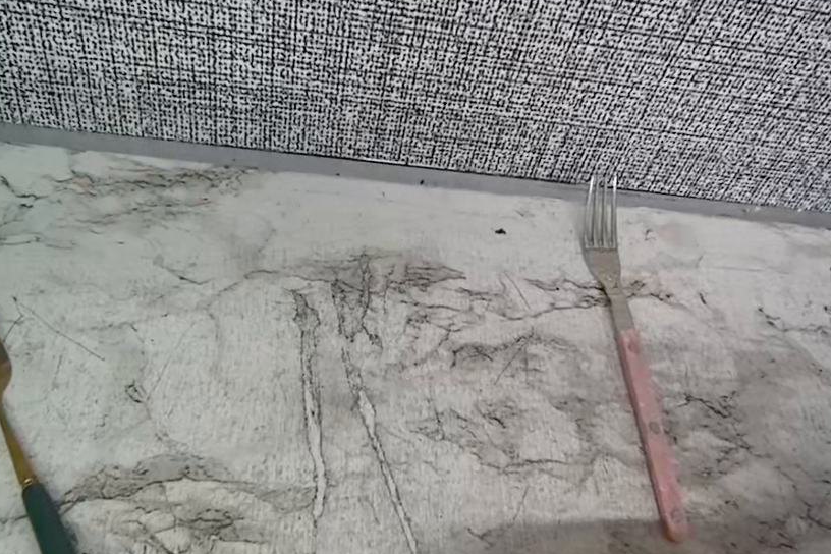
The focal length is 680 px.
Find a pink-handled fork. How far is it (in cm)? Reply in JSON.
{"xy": [600, 207], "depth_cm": 46.0}
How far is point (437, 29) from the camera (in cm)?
40.3
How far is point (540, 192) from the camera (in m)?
0.46
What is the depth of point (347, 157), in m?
0.48
